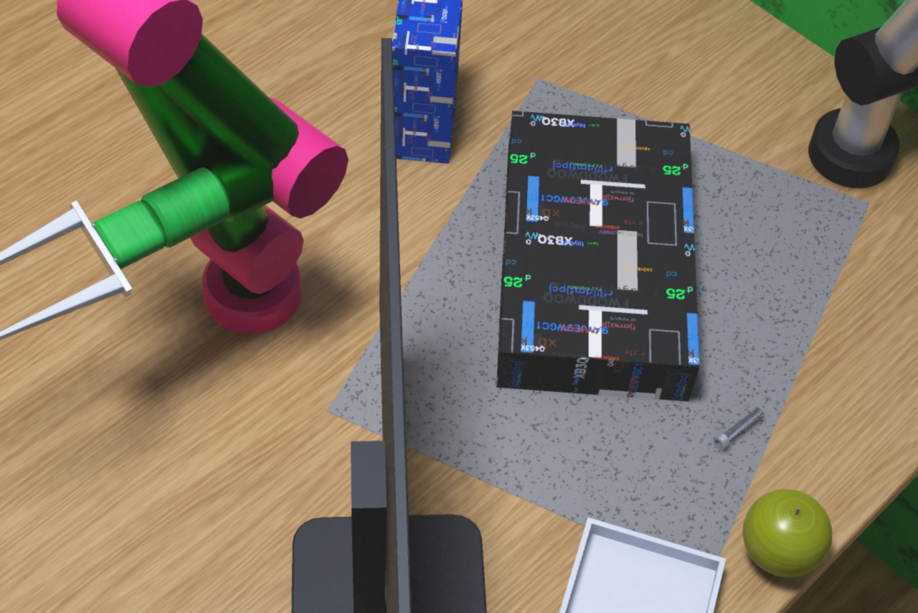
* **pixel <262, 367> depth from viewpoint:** 1.49 meters
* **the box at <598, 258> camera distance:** 1.51 meters
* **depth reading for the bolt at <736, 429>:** 1.46 meters
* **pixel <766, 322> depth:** 1.55 meters
